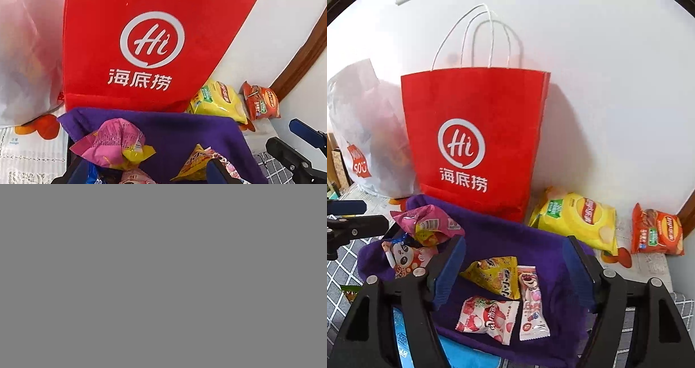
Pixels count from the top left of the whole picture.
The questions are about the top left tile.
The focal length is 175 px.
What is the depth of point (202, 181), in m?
0.265
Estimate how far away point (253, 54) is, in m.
0.403
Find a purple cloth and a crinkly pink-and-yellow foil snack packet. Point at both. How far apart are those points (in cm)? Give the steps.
Purple cloth: pixel (178, 132), depth: about 31.9 cm
Crinkly pink-and-yellow foil snack packet: pixel (112, 145), depth: about 19.8 cm
Difference across the image: about 10.0 cm
Depth difference = 31.9 - 19.8 = 12.1 cm
Straight-line distance = sqrt(difference across the image^2 + depth difference^2) = sqrt(10.0^2 + 12.1^2) = 15.7 cm
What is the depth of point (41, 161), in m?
0.215
